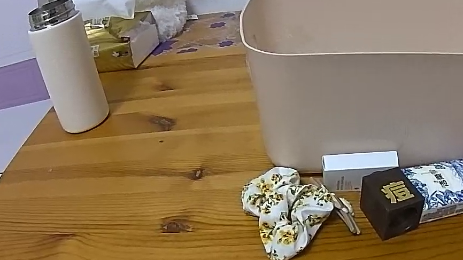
If the image were rotated 180 degrees in its own plane, which side of the white flask would the floral scrunchie be on, right or left? Left.
Which half of the photo, left or right, would you crop off to get rid of the white flask? Left.
Suppose the floral scrunchie gets carried past the dark brown cube located at x=391, y=202 to its far side. Would it go right or left across the image? Right.
Relative to the blue-white box located at x=451, y=188, is the camera's pointing error a rightward one? No.
